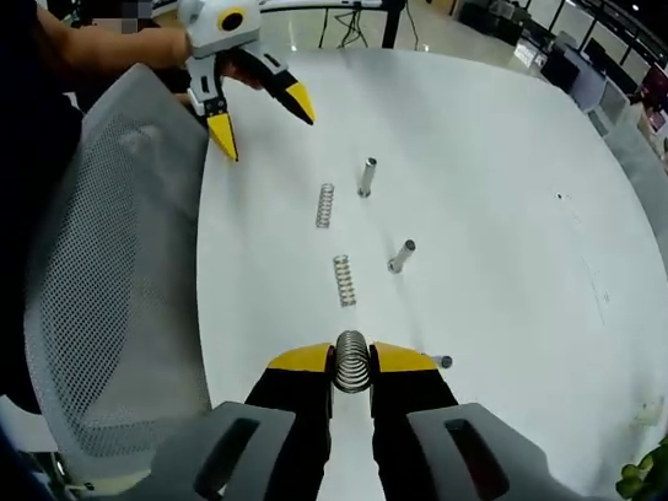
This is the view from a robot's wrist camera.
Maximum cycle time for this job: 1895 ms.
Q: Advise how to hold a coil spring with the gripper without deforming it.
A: Grip it gently, without over-squeezing the coils.
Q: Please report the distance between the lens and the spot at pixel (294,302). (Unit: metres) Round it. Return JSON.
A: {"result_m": 0.26}
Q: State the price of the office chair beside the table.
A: Can't tell; the photo doesn't show its price.
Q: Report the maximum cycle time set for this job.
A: 1895 ms
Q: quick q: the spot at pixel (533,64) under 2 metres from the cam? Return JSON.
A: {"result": false}
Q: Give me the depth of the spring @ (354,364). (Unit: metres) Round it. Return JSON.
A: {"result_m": 0.11}
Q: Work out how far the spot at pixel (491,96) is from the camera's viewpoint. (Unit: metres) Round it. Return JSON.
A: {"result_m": 0.46}
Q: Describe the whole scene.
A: A gripper with yellow-tipped fingers holds a coil spring over a white table, where more springs and small metal cylinders are laid out. A second gripper with yellow tips is at the upper left, next to a person's arm and a grey mesh chair. An office-like room is visible in the background.
